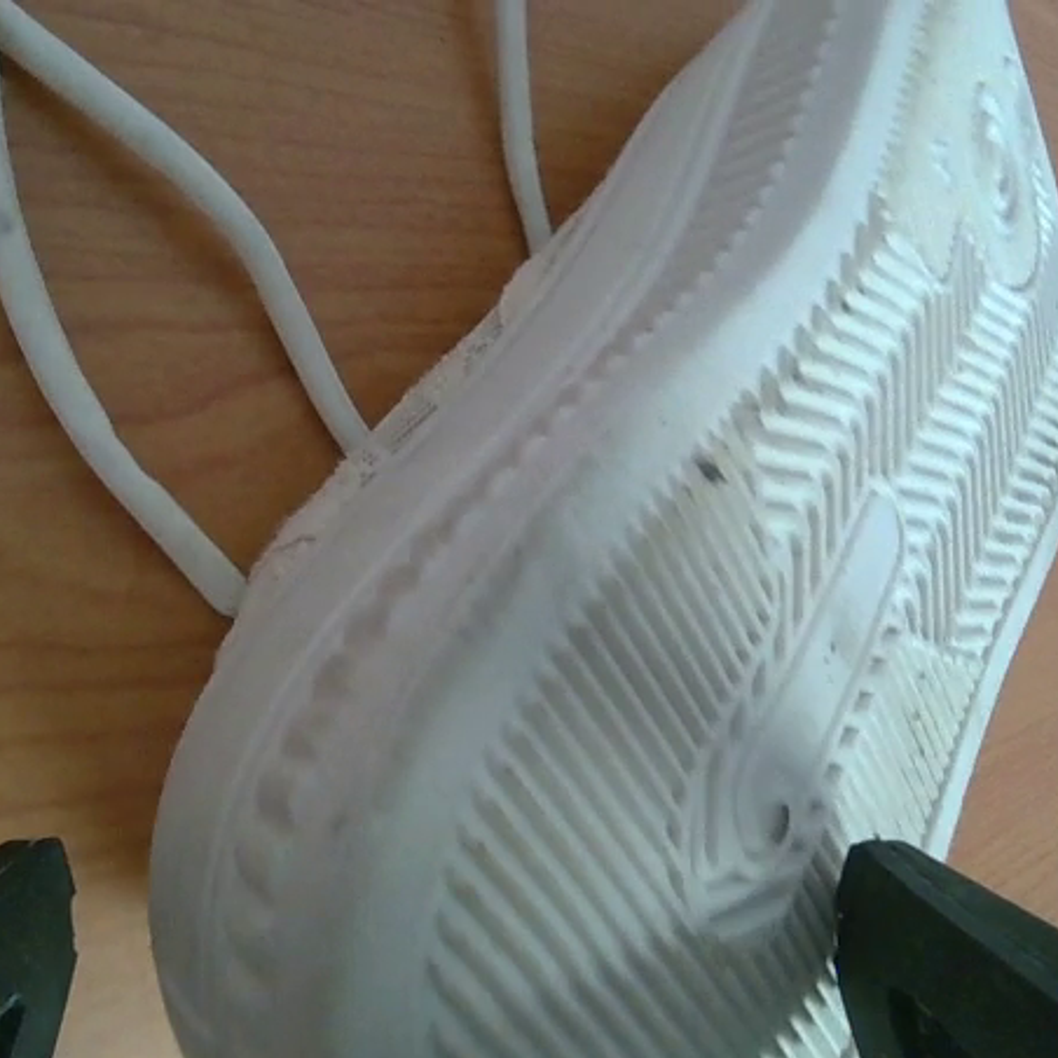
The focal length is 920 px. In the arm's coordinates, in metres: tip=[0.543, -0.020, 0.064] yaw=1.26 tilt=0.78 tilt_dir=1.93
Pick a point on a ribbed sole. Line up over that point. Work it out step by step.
Ribbed sole: pixel (506, 867)
Going straight down, the gripper lands at: (454, 896)
Error right in the picture ~ -0.010 m (as if seen from straight overhead; perspective puts the point's pixel right of the landing spot)
Error up in the picture ~ 0.009 m
Picture right, in the arm's axes = (cos(yaw), sin(yaw)) = (cos(1.26), sin(1.26)) = (0.306, 0.952)
Picture up, in the arm's axes = (-sin(yaw), cos(yaw)) = (-0.952, 0.306)
Move = error right * picture right + error up * picture up = -0.010 * (0.306, 0.952) + 0.009 * (-0.952, 0.306) = (-0.012, -0.007) m
Target = tip + move = (0.543, -0.020) + (-0.012, -0.007) = (0.531, -0.027) m
Distance to move = sqrt((-0.012)**2 + (-0.007)**2) = 0.014 m
Lined up before moving (within 0.02 m)? 0.014 < 0.02, so yes
